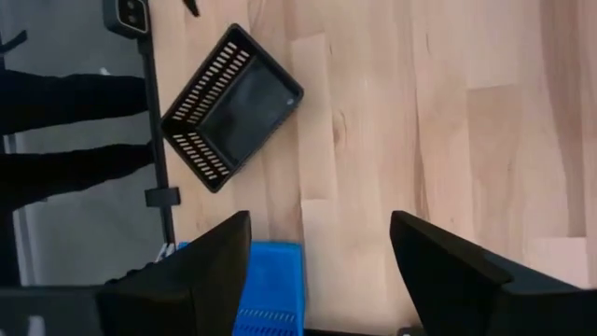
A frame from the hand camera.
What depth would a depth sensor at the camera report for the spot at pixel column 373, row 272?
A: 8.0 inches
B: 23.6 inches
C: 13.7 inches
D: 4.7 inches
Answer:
C
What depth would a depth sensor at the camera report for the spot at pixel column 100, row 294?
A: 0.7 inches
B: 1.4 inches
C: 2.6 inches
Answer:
B
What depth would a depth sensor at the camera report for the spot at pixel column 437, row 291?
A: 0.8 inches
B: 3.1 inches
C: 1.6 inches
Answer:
B
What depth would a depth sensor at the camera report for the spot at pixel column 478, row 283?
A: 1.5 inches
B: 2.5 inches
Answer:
B
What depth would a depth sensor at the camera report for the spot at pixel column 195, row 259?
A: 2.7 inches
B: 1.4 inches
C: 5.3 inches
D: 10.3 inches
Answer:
A
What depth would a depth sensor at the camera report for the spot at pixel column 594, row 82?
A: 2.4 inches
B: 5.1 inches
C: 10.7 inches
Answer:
C
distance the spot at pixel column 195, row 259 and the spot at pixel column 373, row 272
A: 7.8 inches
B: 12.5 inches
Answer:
B
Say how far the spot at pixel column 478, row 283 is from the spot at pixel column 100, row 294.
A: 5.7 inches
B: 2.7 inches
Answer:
B
